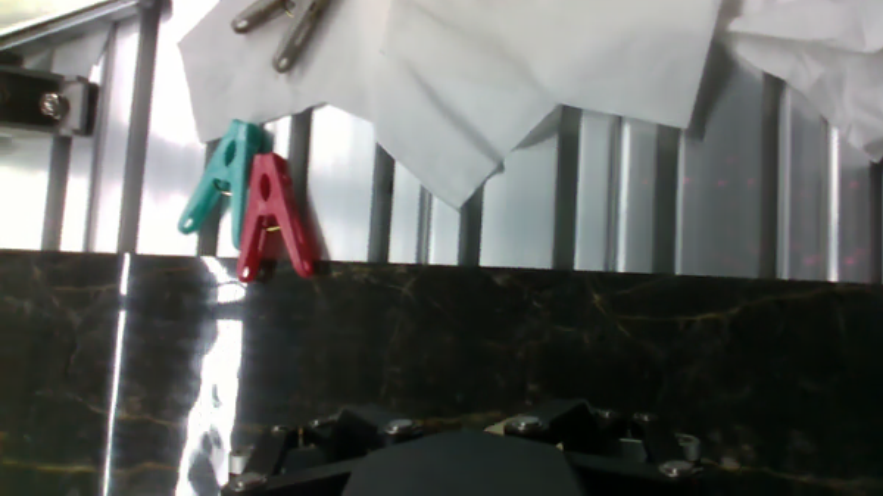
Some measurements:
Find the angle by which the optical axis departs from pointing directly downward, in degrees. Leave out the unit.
13
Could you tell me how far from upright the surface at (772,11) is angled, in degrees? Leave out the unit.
73
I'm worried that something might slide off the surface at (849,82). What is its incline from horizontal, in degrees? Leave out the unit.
19
